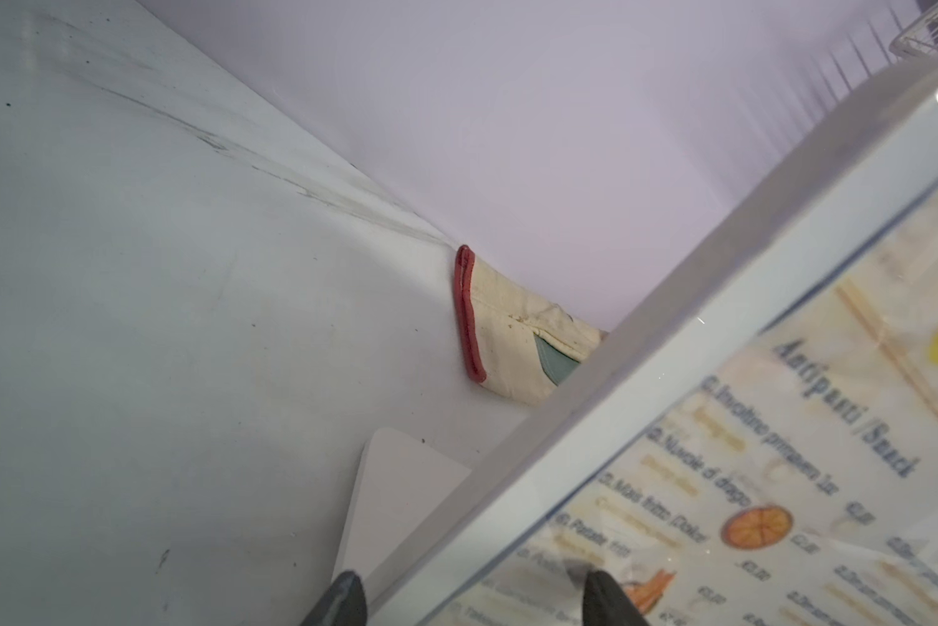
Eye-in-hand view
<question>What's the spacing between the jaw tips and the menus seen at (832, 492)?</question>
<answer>7.7 centimetres.</answer>
